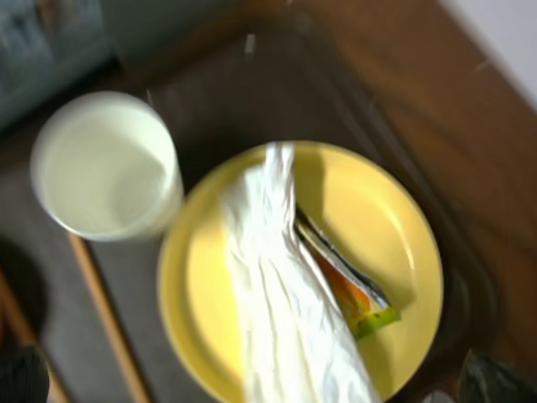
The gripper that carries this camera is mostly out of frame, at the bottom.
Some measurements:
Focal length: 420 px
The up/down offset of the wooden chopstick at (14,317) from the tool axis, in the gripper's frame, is 11.3cm down.
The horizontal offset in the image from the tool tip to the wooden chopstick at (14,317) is 17.2cm left.
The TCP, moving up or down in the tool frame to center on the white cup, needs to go 0.3cm up.
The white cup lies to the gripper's left.
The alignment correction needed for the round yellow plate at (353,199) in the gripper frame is 7.6cm right and 3.7cm down.
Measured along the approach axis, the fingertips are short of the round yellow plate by 22.0cm.
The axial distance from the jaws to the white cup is 17.4cm.
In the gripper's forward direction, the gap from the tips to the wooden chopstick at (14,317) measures 17.9cm.
